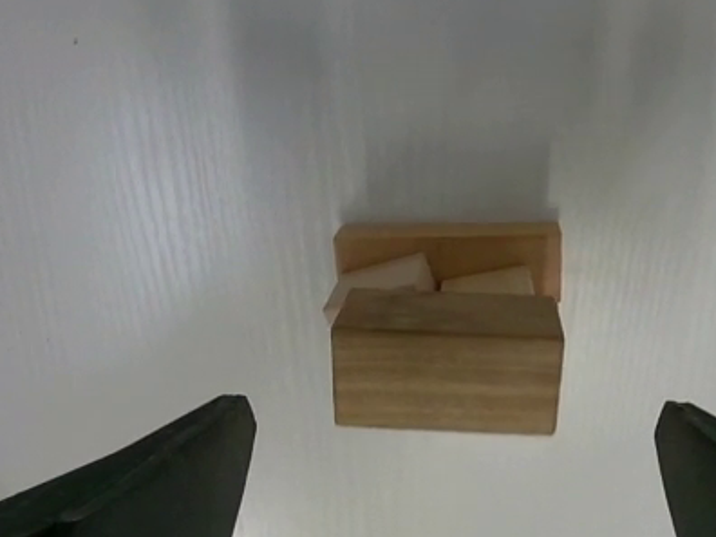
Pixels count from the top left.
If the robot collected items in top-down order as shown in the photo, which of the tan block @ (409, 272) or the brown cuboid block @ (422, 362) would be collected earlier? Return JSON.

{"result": "the tan block"}

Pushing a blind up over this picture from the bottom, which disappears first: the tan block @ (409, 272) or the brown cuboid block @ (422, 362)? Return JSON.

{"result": "the brown cuboid block"}

